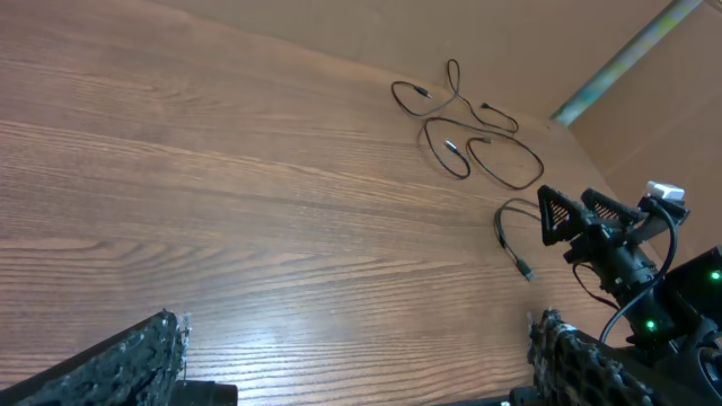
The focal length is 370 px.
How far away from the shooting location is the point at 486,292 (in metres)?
0.599

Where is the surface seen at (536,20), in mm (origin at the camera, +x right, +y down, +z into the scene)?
(420, -440, 875)

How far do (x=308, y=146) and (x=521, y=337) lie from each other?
0.467 m

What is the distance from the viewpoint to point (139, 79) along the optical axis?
1.870ft

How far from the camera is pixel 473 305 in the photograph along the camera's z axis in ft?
1.880

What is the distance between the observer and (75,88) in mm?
512

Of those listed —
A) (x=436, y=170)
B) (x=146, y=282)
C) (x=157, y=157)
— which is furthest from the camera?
(x=436, y=170)

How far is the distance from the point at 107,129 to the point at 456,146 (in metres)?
0.649

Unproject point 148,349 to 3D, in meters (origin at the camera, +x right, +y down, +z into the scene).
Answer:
(-0.048, 0.033, 0.081)

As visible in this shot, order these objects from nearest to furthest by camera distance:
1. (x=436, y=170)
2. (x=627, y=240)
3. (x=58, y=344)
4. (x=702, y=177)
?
(x=58, y=344) < (x=627, y=240) < (x=436, y=170) < (x=702, y=177)

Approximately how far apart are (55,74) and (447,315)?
0.659 meters

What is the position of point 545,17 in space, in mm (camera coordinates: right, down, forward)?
(440, -447, 871)

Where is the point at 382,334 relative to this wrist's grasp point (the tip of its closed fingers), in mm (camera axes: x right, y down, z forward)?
(28, 138, 384)

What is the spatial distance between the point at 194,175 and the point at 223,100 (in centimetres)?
17.2

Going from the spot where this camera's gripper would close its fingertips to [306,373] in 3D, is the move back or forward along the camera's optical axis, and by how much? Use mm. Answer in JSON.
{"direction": "forward", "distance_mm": 318}

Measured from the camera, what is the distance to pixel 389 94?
847 millimetres

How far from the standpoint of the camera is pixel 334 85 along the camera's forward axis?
0.777 m

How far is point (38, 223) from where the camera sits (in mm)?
393

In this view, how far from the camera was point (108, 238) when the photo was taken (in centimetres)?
41.2

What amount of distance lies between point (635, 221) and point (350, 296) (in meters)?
0.384

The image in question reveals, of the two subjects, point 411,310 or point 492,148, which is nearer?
point 411,310

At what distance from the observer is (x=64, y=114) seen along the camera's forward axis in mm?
482

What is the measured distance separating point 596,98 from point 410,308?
0.990 meters

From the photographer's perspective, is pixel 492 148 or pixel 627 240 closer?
pixel 627 240

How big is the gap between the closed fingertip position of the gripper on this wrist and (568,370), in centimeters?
5.0

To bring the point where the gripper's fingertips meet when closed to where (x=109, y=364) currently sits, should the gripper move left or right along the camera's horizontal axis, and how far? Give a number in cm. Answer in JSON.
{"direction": "left", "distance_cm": 4.8}
